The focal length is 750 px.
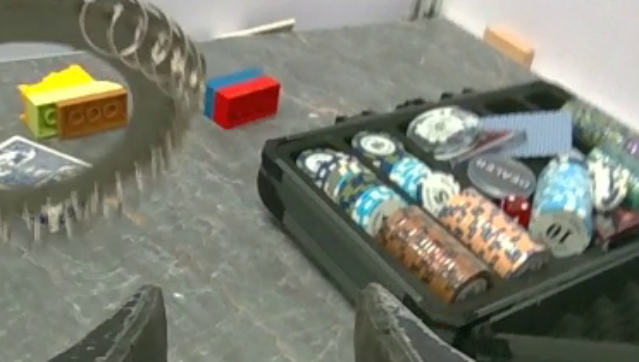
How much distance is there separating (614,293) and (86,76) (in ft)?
1.483

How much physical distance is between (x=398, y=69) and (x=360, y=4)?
21.9 cm

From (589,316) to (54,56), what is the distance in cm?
55.6

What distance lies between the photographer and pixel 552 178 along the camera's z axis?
0.537 m

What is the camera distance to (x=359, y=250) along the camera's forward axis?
474mm

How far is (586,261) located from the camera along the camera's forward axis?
19.57 inches

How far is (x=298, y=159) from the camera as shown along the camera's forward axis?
0.547 meters

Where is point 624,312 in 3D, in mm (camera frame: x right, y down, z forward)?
(181, 79, 453)

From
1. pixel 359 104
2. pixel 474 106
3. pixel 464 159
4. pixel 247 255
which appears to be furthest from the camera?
pixel 359 104

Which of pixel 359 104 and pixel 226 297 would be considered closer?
pixel 226 297

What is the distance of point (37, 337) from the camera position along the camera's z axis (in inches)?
16.98

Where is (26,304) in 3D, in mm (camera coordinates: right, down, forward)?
(-184, 77, 451)

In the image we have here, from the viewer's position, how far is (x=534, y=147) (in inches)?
23.27

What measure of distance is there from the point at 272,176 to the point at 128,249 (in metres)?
0.115

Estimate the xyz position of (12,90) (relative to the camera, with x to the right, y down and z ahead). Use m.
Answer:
(-0.282, -0.083, 0.669)

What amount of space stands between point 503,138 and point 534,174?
1.57 inches

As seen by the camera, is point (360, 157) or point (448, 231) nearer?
point (448, 231)

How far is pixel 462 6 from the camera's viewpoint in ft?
3.383

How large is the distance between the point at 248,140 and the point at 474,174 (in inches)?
8.14

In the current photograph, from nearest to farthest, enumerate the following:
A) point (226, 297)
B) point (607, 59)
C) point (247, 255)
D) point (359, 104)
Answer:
point (226, 297) < point (247, 255) < point (359, 104) < point (607, 59)

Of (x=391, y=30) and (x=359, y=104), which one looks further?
(x=391, y=30)

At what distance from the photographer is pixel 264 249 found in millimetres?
537

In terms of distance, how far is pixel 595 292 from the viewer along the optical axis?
18.69 inches
